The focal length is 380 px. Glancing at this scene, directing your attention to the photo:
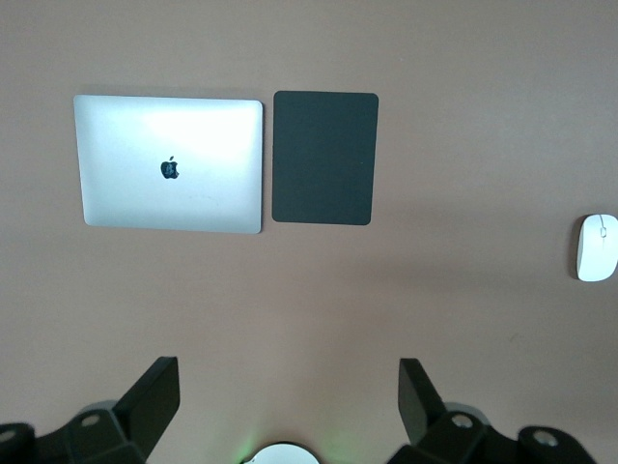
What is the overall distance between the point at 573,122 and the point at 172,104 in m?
0.629

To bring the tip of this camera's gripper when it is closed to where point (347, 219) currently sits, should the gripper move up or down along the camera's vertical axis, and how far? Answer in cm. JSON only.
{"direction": "up", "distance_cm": 8.9}

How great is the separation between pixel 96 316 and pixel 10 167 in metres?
0.289

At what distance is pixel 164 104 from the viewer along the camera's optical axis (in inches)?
23.14

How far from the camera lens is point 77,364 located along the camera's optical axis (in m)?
0.699

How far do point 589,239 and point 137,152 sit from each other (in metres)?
0.747

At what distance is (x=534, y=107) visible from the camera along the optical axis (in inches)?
22.72

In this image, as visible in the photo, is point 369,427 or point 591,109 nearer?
point 591,109

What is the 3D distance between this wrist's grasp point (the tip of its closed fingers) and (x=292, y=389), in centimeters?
57.7

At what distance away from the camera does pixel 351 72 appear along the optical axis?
0.573 m

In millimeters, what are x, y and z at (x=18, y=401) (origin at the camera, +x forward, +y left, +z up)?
(720, 568, -320)

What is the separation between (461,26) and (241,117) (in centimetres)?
35.8

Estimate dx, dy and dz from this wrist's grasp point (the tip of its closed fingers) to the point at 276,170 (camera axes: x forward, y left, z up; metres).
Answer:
(0.443, 0.047, 0.168)

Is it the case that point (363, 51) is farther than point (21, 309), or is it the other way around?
point (21, 309)

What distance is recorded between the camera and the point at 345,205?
2.025 feet

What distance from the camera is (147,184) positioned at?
0.616 m

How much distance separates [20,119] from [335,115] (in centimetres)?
51.1

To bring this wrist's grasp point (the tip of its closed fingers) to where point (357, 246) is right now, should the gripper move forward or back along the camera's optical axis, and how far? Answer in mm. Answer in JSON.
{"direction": "forward", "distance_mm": 468}

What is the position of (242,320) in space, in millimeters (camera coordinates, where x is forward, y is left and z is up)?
(669, 124, -150)

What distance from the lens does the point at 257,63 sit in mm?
574

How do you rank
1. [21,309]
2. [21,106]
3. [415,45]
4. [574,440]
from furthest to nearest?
[21,309] → [21,106] → [415,45] → [574,440]

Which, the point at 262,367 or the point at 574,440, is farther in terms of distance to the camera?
the point at 262,367

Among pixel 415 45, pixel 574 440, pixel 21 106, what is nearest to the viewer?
pixel 574 440

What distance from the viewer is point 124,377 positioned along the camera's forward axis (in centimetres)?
70.2

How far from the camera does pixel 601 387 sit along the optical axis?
0.675 m

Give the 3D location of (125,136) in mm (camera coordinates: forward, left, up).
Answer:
(600, 302, 160)

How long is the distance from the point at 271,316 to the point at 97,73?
0.487m
